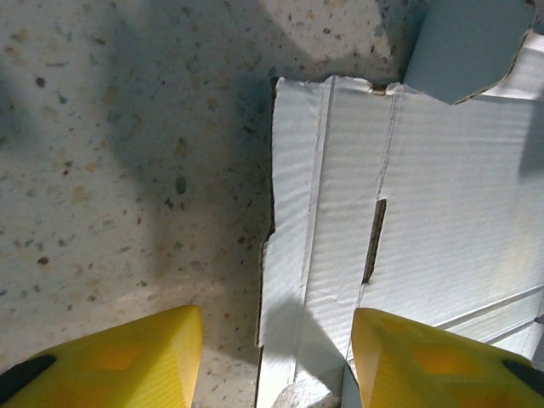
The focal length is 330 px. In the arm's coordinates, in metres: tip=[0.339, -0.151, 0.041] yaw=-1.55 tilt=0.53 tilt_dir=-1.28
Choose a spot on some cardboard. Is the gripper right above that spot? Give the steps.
Cardboard: pixel (448, 257)
Where the gripper would land: (235, 275)
Error right in the image ≈ 0.123 m
Error up in the image ≈ -0.024 m, ignoring height (the point only appears above the landing spot because of the viewpoint)
Image right, in the arm's axes = (cos(yaw), sin(yaw)) = (cos(-1.55), sin(-1.55)) = (0.021, -1.000)
Image up, in the arm's axes = (-sin(yaw), cos(yaw)) = (1.000, 0.021)
Move = error right × image right + error up × image up = 0.123 × (0.021, -1.000) + (-0.024) × (1.000, 0.021) = (-0.021, -0.124) m
Target = tip + move = (0.339, -0.151) + (-0.021, -0.124) = (0.318, -0.275) m
Length of the move = √((-0.021)² + (-0.124)²) = 0.126 m
Lined up (within 0.02 m)? 0.126 ≥ 0.02, so no
